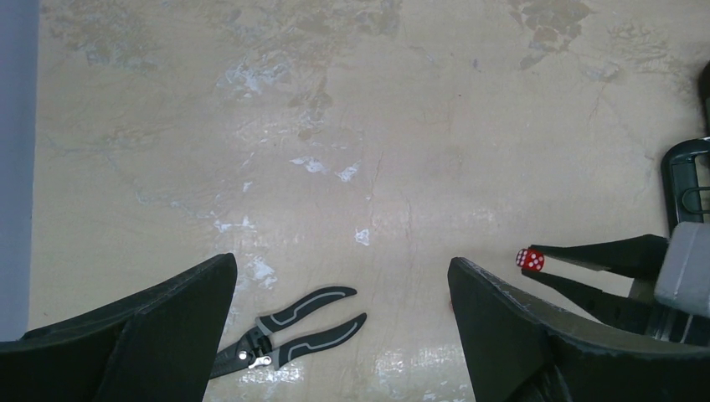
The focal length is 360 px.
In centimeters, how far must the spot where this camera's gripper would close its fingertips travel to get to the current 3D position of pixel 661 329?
19.4

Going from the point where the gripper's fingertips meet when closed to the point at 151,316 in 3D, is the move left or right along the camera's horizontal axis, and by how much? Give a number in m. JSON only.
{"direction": "left", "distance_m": 0.043}

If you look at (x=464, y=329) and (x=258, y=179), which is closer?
(x=464, y=329)

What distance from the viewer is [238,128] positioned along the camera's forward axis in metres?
0.387

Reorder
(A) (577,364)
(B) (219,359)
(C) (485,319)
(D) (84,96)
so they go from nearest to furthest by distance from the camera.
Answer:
1. (A) (577,364)
2. (C) (485,319)
3. (B) (219,359)
4. (D) (84,96)

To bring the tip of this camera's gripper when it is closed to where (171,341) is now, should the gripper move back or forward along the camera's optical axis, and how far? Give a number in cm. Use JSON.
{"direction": "back", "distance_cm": 5.3}

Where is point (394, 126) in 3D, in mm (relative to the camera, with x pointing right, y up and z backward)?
(39, 84, -398)

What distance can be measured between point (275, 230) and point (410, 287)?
155 mm

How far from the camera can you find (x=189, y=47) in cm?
39.2

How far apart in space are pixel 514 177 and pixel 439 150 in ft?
0.292

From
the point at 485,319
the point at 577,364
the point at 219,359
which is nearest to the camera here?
the point at 577,364

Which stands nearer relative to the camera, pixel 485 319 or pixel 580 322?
pixel 580 322

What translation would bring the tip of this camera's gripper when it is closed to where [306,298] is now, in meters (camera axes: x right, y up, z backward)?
(-0.047, -0.073, -0.217)

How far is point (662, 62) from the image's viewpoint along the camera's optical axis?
426mm

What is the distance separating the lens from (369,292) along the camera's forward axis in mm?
380

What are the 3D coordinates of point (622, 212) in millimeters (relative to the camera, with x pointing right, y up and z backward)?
(298, -11, -405)

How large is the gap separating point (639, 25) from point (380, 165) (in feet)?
1.175

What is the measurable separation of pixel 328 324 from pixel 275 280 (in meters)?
0.072

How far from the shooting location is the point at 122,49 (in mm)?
387

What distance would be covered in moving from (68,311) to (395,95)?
0.407m

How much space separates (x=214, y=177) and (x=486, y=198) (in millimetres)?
293

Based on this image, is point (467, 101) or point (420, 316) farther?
point (467, 101)

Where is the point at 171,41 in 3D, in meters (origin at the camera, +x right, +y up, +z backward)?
(-0.206, 0.176, -0.391)

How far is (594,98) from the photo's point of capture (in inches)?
16.38

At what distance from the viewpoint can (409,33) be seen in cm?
40.9

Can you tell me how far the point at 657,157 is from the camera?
414 mm

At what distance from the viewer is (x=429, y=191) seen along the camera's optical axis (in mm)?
394
